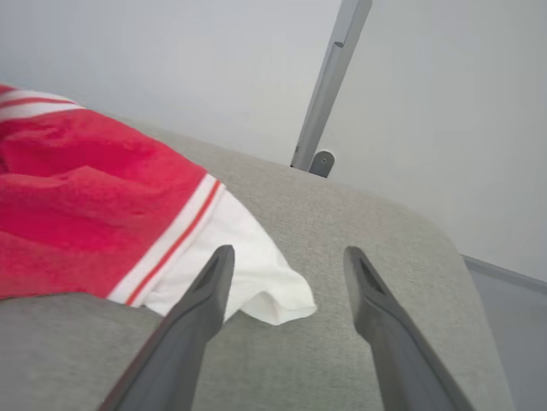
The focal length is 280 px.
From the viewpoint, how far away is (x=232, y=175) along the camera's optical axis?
1.008 ft

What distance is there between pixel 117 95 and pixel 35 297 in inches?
16.21

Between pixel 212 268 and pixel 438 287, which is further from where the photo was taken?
pixel 438 287

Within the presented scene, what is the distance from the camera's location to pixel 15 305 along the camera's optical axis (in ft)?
0.55

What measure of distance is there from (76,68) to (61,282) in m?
0.43

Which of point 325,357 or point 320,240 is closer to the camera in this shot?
point 325,357

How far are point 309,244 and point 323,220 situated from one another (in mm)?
40

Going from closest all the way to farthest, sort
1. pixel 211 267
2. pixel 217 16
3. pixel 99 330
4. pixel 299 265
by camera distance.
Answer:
1. pixel 211 267
2. pixel 99 330
3. pixel 299 265
4. pixel 217 16

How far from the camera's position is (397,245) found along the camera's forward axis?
31.1 cm

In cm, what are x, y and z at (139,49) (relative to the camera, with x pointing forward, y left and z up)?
(43.0, 20.3, 23.6)

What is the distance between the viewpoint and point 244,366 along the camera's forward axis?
18.4cm

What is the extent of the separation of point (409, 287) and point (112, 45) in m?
0.52

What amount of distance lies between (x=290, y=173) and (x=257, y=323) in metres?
0.19

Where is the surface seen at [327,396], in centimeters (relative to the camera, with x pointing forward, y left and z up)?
(18.6, -3.6, -12.8)

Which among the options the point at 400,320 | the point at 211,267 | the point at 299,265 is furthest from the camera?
the point at 299,265

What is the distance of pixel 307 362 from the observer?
0.20m

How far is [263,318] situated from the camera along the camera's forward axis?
203 millimetres

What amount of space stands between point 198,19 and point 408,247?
412mm

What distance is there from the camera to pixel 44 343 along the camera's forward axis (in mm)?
160

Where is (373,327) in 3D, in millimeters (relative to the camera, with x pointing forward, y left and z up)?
(80, -29, -35)

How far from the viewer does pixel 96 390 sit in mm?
153

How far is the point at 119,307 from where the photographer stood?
184 mm
